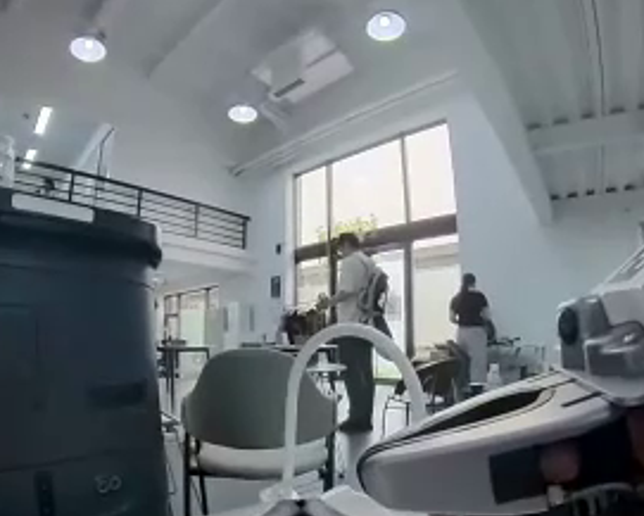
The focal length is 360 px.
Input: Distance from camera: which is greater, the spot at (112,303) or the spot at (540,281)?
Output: The spot at (540,281).
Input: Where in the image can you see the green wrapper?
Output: Green wrapper not found.
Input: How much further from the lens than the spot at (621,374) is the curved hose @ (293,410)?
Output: ~1 foot.
